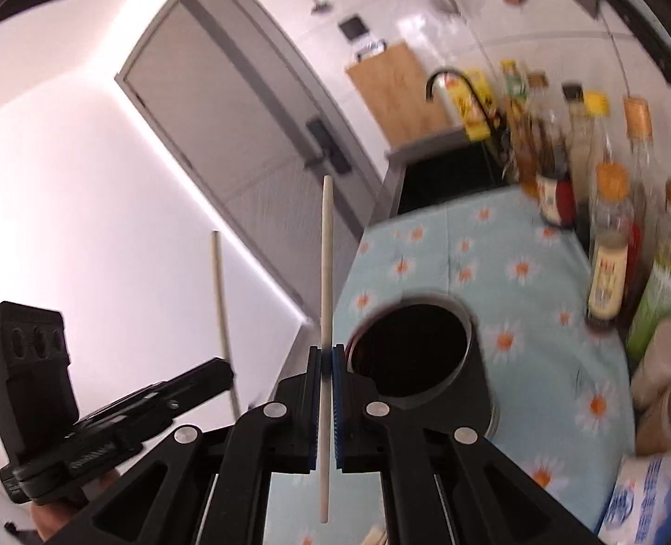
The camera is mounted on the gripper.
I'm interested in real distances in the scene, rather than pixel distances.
- est. distance point <134, 420> to point <121, 211>: 57.5 inches
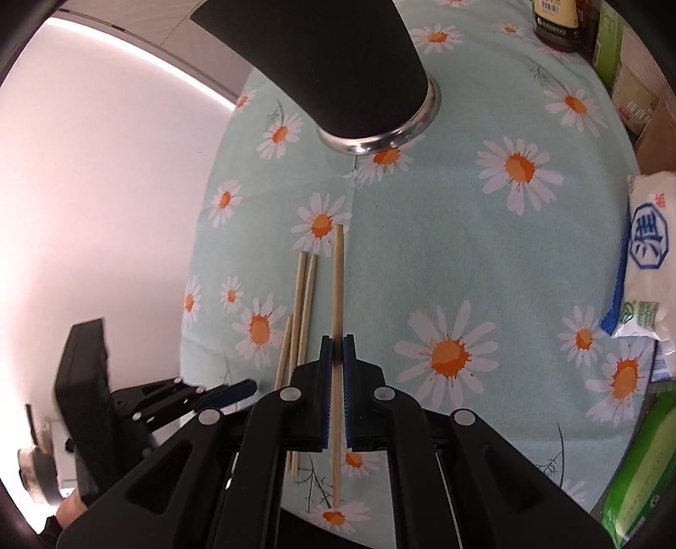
- est. distance point <388, 302> to point <347, 282>: 1.3 inches
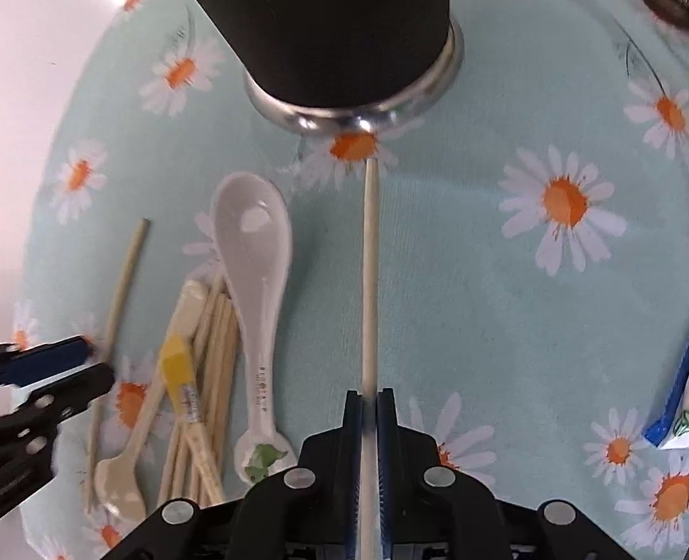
- est. distance point <540, 242> to point <351, 329>: 3.6 inches
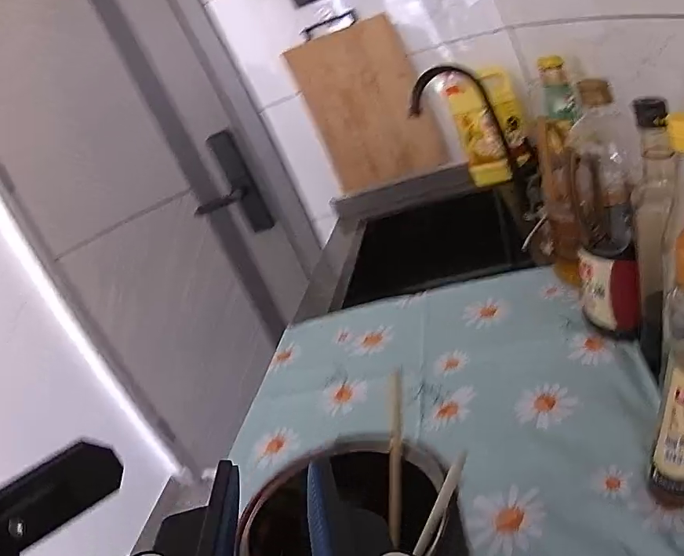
- est. distance point <165, 280> to point <194, 85>: 23.4 inches
